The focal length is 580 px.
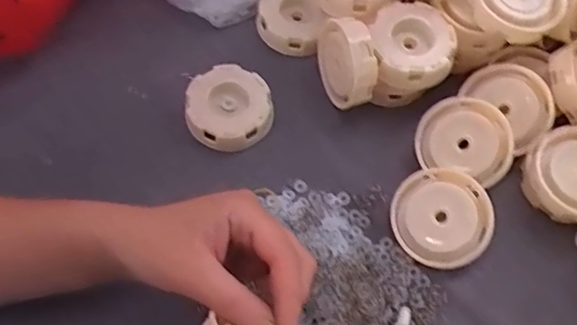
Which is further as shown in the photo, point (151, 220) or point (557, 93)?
point (557, 93)

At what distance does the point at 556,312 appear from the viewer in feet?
1.362

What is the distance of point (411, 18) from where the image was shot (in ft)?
1.409

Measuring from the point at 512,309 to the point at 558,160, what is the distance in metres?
0.113

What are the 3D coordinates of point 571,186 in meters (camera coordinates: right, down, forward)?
(0.203, 0.018, 0.414)

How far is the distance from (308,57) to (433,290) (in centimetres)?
21.4

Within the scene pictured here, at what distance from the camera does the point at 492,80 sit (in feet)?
1.444

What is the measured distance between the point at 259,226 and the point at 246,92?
6.92 inches

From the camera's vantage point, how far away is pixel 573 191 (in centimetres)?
41.3

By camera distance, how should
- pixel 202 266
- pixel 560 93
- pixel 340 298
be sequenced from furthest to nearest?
pixel 560 93, pixel 340 298, pixel 202 266

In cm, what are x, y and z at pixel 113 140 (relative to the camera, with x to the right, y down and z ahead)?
(-14.9, -1.9, 49.2)

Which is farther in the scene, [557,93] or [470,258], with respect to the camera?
[557,93]

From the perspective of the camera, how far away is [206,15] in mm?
490

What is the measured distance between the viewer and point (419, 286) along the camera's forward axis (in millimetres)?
404

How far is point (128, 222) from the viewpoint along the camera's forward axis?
32.0 centimetres

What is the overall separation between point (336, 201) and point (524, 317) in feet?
0.515

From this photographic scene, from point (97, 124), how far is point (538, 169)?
355 millimetres

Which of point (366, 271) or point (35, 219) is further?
point (366, 271)

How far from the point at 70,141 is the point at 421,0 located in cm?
31.2

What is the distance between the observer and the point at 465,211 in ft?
1.320

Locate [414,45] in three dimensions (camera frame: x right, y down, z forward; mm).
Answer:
(96, -89, 440)

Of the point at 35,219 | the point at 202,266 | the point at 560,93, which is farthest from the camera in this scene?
the point at 560,93

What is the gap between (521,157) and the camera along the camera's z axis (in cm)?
42.9
